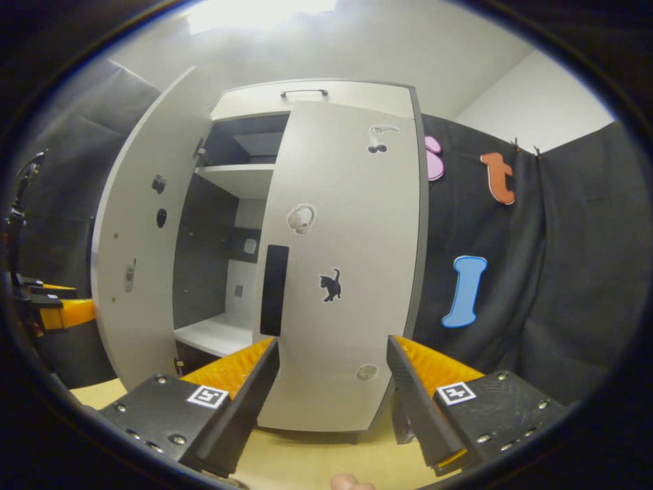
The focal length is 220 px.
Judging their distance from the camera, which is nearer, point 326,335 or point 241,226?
point 326,335

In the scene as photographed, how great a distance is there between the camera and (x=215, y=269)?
577 millimetres

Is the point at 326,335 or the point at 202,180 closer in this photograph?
the point at 326,335

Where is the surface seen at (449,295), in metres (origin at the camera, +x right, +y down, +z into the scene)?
(0.459, 0.212, 0.693)

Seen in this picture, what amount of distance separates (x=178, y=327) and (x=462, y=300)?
92.0 cm

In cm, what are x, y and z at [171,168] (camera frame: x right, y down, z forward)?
(-30.2, -17.1, 32.1)

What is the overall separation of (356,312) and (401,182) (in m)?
0.263

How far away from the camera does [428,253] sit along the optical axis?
2.323 feet

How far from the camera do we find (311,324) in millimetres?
327

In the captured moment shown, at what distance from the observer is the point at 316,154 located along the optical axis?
0.342 meters

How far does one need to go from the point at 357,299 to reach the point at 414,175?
0.879ft

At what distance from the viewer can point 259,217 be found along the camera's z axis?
2.155 ft

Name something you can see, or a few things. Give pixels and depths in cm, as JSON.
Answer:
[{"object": "shelf", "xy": [215, 335], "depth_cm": 43.0}]

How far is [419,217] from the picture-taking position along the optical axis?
1.151 feet

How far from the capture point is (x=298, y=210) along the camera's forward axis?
334 millimetres

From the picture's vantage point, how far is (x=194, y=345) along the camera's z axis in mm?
354

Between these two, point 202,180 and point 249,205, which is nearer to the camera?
point 202,180

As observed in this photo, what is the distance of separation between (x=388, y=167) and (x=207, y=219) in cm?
45.8
